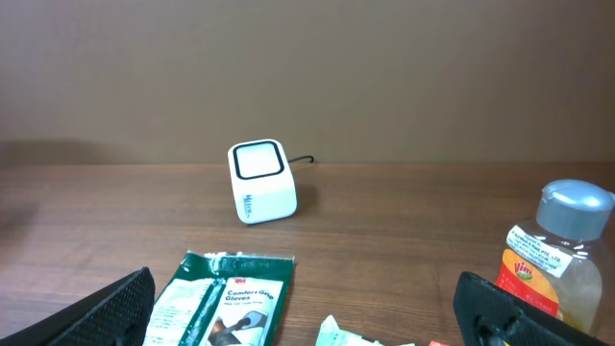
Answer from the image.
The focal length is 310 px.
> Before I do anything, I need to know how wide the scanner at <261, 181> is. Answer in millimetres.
Probably around 89 mm.
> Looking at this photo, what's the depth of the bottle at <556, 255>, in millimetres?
202 mm or so.
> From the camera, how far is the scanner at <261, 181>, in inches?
The scanner at <261, 181> sits about 17.7 in away.
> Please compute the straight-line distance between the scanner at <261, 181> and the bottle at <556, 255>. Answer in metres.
The distance is about 0.339 m.
